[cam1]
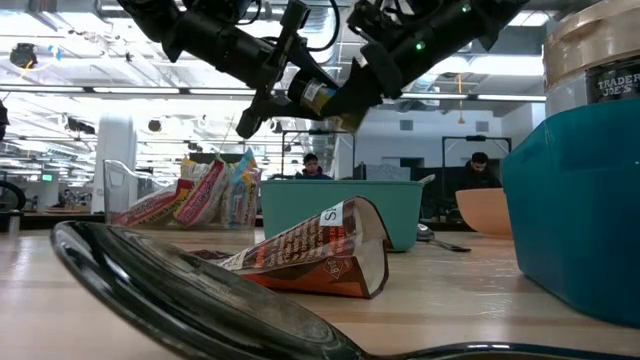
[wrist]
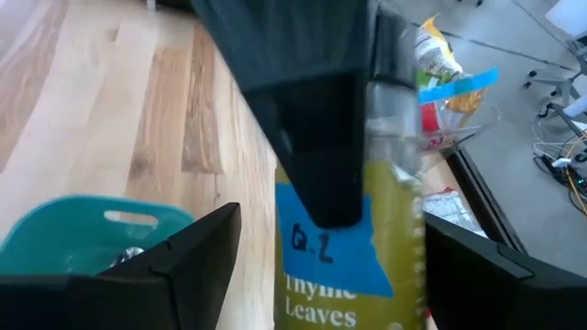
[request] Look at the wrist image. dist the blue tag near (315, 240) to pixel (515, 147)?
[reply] 116.6 inches
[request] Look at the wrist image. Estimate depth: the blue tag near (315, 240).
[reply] 2.8 inches
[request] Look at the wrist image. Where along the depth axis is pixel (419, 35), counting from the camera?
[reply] 14.2 inches
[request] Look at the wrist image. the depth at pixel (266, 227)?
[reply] 11.0 inches
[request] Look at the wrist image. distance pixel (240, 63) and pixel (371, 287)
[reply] 2.3 inches
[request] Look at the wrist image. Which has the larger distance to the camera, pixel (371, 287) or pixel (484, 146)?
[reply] pixel (484, 146)
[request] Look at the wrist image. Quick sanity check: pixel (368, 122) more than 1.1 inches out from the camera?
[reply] yes
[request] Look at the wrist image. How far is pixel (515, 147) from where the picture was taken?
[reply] 94.9 inches
